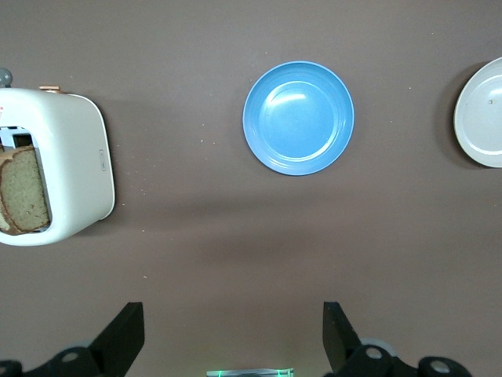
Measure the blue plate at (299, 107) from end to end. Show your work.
Real span ~ 20.0 cm
Edge pixels: (298, 61), (298, 174)
Apparent span = 174 - 61 = 113 px
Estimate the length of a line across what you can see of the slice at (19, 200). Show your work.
Real span ~ 10.5 cm
Edge pixels: (10, 151), (26, 232)
Apparent span = sqrt((26 - 10)**2 + (232 - 151)**2) = 83 px
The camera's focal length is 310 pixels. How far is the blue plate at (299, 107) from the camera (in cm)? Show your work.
Depth = focal length * real span / apparent span = 310 * 20.0 / 113 = 54.9 cm
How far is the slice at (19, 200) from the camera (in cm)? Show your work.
Depth = focal length * real span / apparent span = 310 * 10.5 / 83 = 39.2 cm
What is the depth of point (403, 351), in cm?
67.4
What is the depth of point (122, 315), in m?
0.133
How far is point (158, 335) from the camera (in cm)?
66.0
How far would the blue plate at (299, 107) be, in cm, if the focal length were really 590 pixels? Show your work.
Depth = focal length * real span / apparent span = 590 * 20.0 / 113 = 104.4 cm
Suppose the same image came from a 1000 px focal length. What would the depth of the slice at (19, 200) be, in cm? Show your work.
Depth = focal length * real span / apparent span = 1000 * 10.5 / 83 = 126.5 cm
